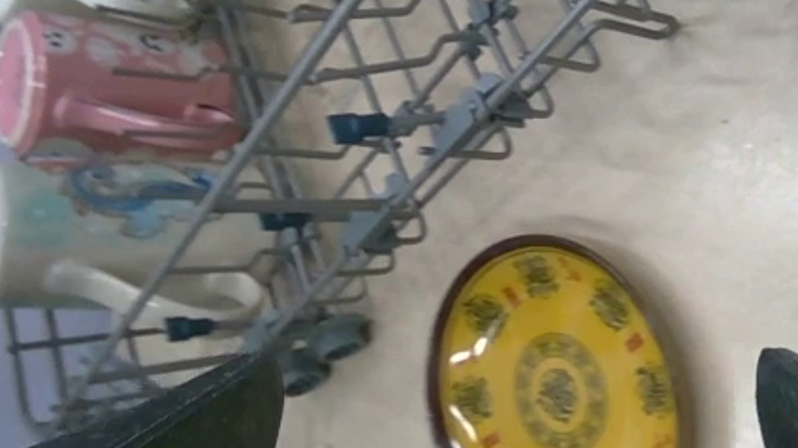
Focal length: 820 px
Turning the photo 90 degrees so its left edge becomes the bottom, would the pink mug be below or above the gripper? below
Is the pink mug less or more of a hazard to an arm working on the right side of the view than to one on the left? less
